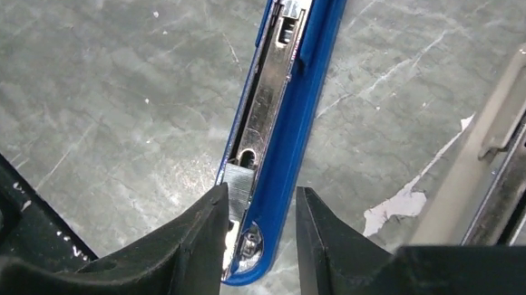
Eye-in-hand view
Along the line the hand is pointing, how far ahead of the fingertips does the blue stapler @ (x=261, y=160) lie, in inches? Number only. 0.7
